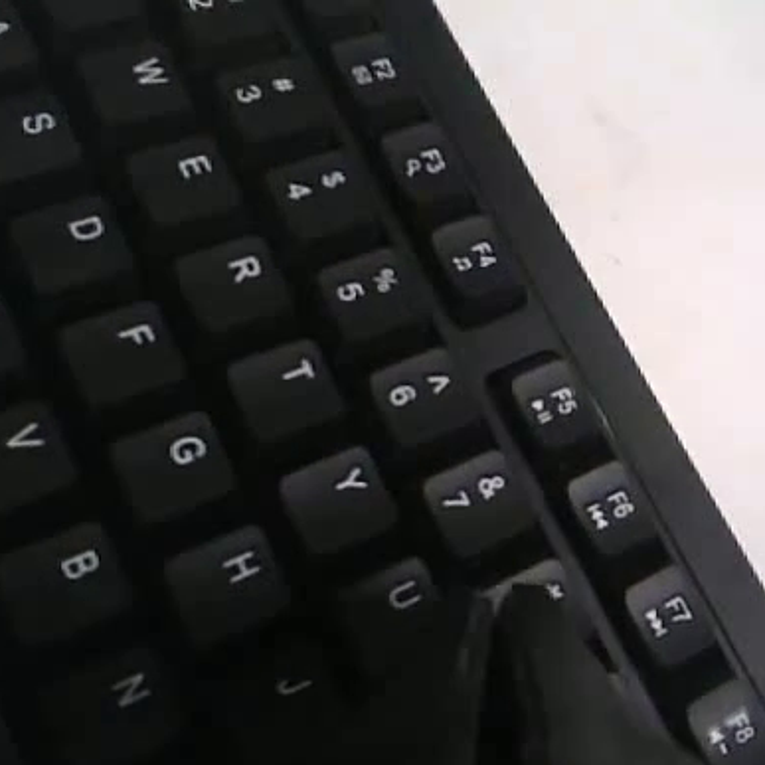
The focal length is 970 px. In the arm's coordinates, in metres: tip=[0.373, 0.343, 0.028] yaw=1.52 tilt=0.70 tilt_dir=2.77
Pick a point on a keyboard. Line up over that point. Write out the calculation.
Keyboard: pixel (240, 364)
Spot straight below the gripper: (449, 711)
Offset right in the picture ~ -0.034 m
Offset up in the picture ~ 0.049 m
Picture right, in the arm's axes = (cos(yaw), sin(yaw)) = (cos(1.52), sin(1.52)) = (0.051, 0.999)
Picture up, in the arm's axes = (-sin(yaw), cos(yaw)) = (-0.999, 0.051)
Move = offset right * picture right + offset up * picture up = -0.034 * (0.051, 0.999) + 0.049 * (-0.999, 0.051) = (-0.051, -0.031) m
Goal = tip + move = (0.373, 0.343) + (-0.051, -0.031) = (0.322, 0.312) m
Length of the move = sqrt((-0.051)**2 + (-0.031)**2) = 0.060 m
Already lined up (within 0.02 m)? 0.060 >= 0.02, so no
